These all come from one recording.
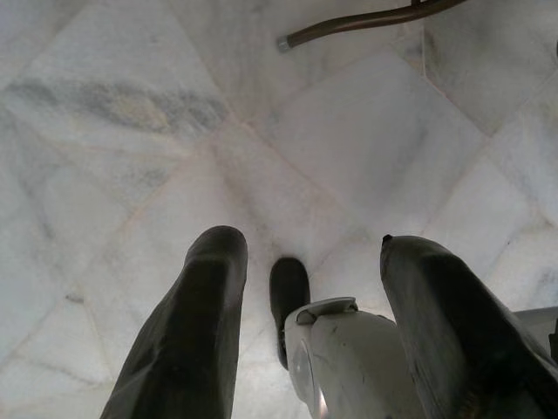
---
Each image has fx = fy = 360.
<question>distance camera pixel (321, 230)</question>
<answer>Roughly 25.9 in from the viewpoint.</answer>
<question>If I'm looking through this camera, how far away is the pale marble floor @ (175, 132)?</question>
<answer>Maybe 25.7 in.</answer>
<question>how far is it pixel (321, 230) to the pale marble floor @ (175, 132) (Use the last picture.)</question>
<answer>They're about 12.8 in apart.</answer>
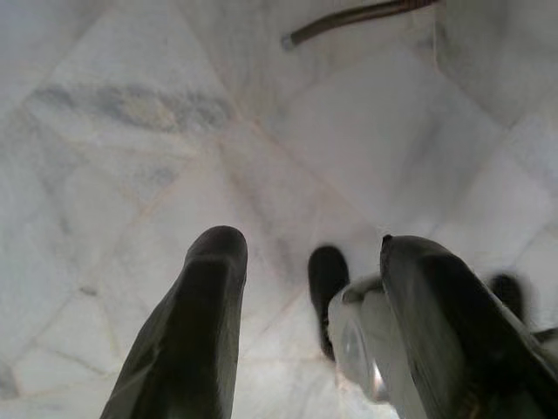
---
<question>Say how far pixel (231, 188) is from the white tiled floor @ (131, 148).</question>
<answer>About 8.3 in.</answer>
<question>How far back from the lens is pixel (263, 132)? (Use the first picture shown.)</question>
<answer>It's 25.9 in away.</answer>
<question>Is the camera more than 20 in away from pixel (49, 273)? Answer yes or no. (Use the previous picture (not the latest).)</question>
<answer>yes</answer>
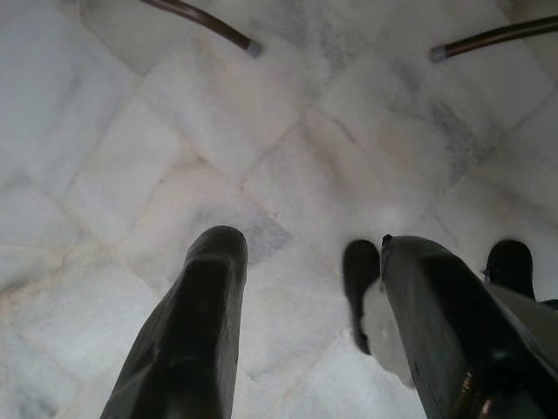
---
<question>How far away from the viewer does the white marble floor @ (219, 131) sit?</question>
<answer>I'd estimate 26.5 in.</answer>
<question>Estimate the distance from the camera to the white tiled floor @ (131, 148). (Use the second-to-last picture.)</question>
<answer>It's about 26.5 in away.</answer>
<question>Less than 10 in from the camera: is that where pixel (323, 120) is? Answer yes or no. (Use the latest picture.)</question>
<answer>no</answer>
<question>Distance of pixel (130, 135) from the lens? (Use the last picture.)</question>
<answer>I'd say 27.1 in.</answer>
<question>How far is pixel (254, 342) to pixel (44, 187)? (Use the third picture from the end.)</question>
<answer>About 18.9 in apart.</answer>
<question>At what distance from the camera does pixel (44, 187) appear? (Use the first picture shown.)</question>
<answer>It's about 25.3 in away.</answer>
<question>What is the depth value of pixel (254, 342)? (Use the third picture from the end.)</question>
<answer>Roughly 25.4 in from the viewpoint.</answer>
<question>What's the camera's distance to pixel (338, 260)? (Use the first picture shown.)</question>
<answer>25.9 in.</answer>
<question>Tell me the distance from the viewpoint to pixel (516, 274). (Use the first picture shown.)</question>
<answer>I'd say 26.8 in.</answer>
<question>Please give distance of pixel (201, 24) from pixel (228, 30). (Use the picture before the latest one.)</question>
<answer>That's roughly 2.1 in.</answer>
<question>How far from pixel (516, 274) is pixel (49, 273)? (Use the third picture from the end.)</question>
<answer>34.7 in or so.</answer>
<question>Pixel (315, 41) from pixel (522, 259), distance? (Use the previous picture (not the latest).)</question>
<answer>Just about 21.9 in.</answer>
